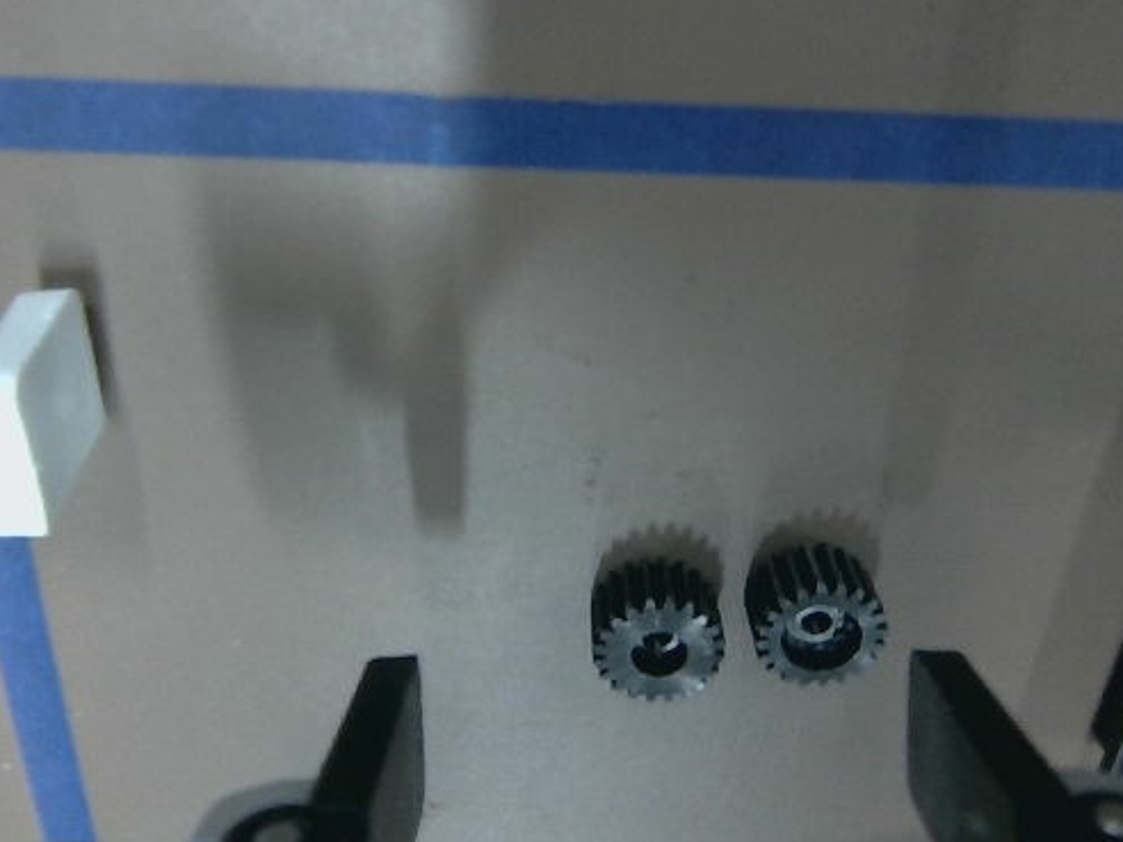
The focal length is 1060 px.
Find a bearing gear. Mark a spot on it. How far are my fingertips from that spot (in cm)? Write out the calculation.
Where the fingertips would meet: pixel (661, 698), depth ≈ 16.0 cm
Bearing gear: pixel (656, 617), depth ≈ 17.0 cm
Forward = object depth - fingertip depth = 17.0 - 16.0 = 1.0 cm
Right of the fingertips ≈ 0.0 cm
Down from the fingertips ≈ -0.9 cm
Straight-line distance = √(forward² + right² + down²) = √(1.0² + 0.0² + (-0.9)²) = 1.3 cm
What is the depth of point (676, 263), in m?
0.154
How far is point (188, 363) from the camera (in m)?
0.159
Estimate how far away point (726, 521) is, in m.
0.174
